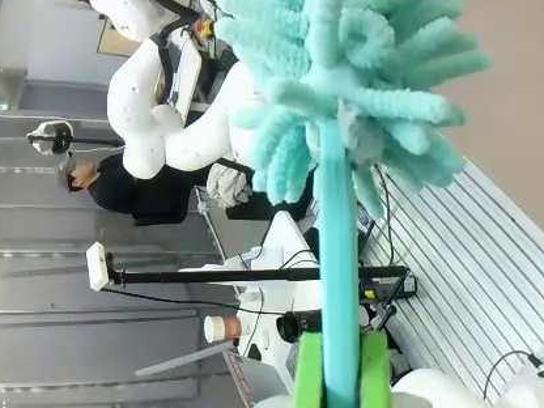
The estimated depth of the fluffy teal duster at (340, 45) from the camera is 4.7 in.
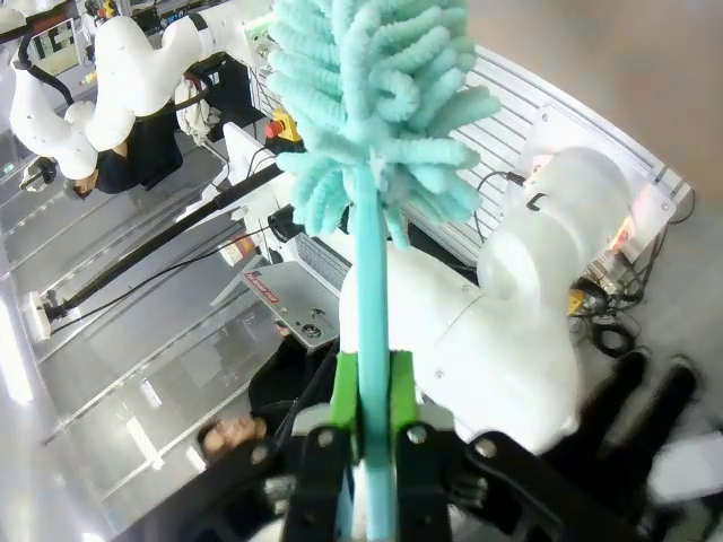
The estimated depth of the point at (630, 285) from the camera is 20.4 in.
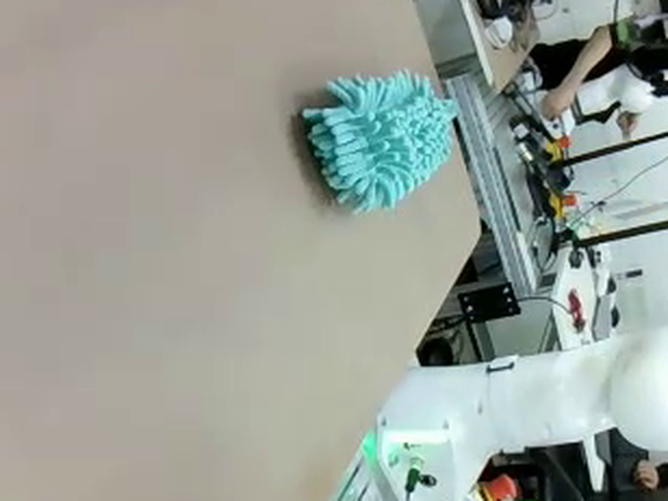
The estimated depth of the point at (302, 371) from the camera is 20.8 in.
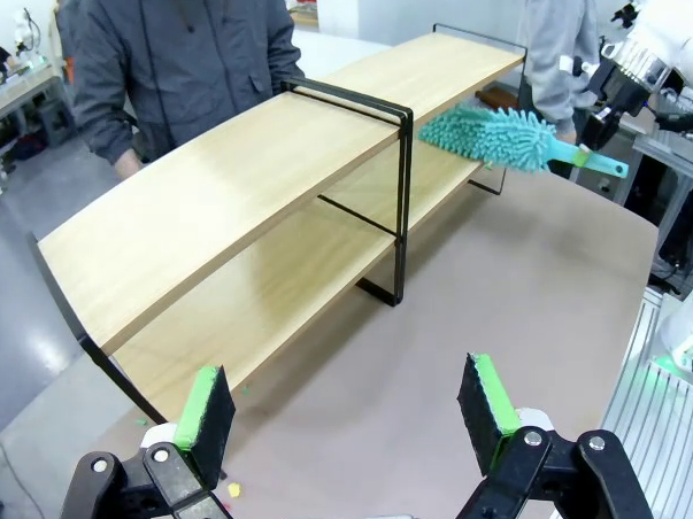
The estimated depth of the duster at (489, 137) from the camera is 26.9 in.
